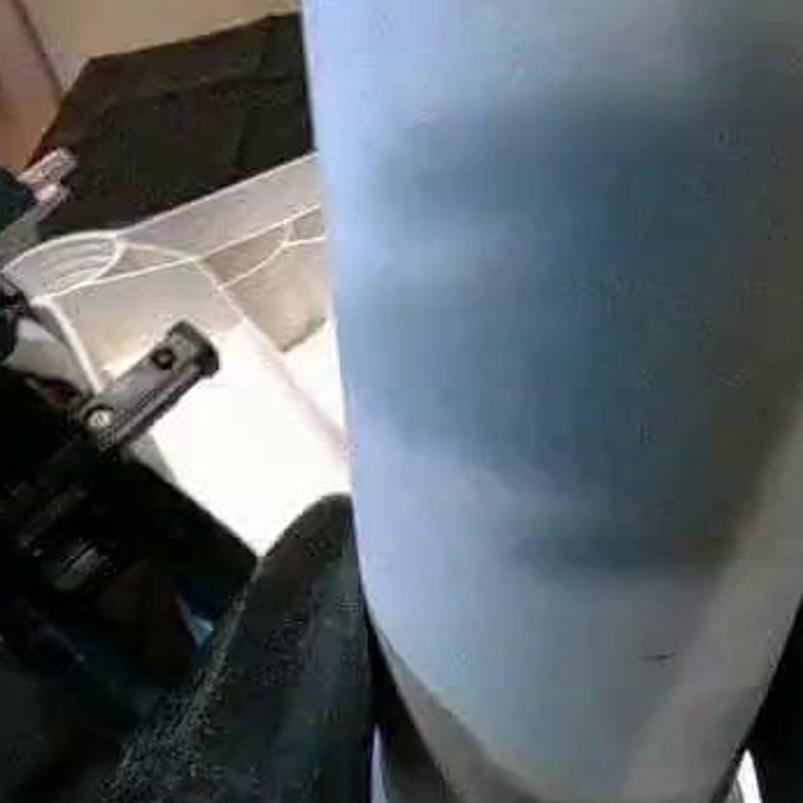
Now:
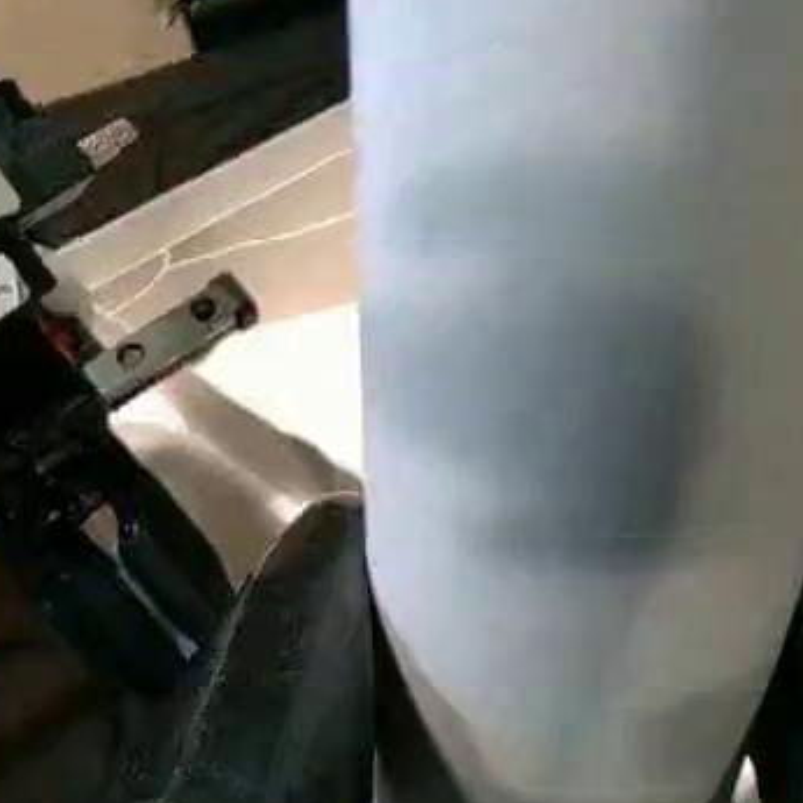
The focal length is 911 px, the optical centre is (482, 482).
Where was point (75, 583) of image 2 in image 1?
[80, 687]
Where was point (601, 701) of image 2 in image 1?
moved
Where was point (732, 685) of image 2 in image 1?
on the gripper
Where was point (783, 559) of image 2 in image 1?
on the gripper
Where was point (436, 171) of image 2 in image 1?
moved
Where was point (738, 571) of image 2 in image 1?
on the gripper
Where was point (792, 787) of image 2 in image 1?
on the gripper
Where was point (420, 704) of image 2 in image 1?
on the gripper
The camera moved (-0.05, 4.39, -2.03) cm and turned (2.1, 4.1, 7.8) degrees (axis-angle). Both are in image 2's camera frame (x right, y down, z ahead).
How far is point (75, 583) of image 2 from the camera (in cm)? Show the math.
Match in image 1: (80, 687)
Lens distortion: small
Corrected for the turn = (80, 687) rotated by (-2.1, -4.1, -7.8) degrees = (31, 790)
Shift in y = 790 - 583 = 207 px
Pixels from centre = 790 - 482 = 308 px
Depth = (focal length × move down - pixels from centre × move ahead) / shift = (911 × 4.39 - 308 × (-2.03)) / 207 = (3999.29 - (-625.24)) / 207 = 4624.53 / 207 = 22.3 cm
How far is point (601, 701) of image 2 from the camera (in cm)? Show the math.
Match in image 1: it moved, so can't triangulate
Depth ≈ 7.6 cm
